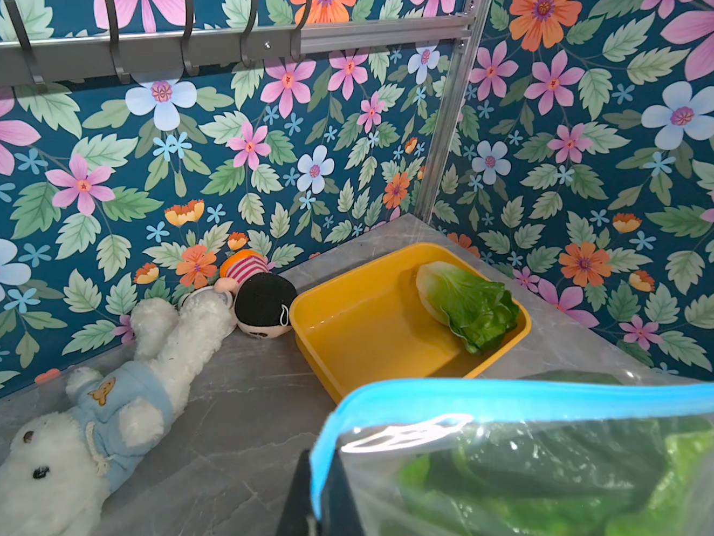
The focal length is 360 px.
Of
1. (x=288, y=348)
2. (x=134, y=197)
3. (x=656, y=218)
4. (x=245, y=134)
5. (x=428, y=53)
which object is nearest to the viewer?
(x=134, y=197)

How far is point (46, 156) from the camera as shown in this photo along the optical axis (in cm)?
38.9

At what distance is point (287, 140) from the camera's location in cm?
60.1

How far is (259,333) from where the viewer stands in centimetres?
55.3

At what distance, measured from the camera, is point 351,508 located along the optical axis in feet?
0.238

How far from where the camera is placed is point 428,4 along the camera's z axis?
0.650m

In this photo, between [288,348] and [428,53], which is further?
[428,53]

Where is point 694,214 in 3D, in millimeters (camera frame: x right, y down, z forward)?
(522, -79, 610)

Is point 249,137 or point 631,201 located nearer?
point 249,137

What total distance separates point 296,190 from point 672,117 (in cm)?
60.1

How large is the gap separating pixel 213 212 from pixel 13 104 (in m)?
0.270

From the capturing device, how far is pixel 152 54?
15.40 inches

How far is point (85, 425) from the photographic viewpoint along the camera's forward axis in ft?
1.213

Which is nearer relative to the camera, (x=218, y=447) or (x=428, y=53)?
(x=218, y=447)

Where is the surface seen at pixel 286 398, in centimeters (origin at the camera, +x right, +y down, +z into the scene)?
(-10.8, 18.1, 52.9)

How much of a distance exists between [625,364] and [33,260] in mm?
923

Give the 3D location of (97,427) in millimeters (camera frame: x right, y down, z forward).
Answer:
(-284, 163, 372)

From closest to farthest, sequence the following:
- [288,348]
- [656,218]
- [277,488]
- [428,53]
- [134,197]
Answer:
[277,488] < [134,197] < [288,348] < [656,218] < [428,53]

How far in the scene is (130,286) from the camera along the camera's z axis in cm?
53.5

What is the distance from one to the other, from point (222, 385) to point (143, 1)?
471 millimetres

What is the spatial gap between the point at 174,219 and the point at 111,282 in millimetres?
127

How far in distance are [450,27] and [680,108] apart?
1.250ft

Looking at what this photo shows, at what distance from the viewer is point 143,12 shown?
0.385 meters
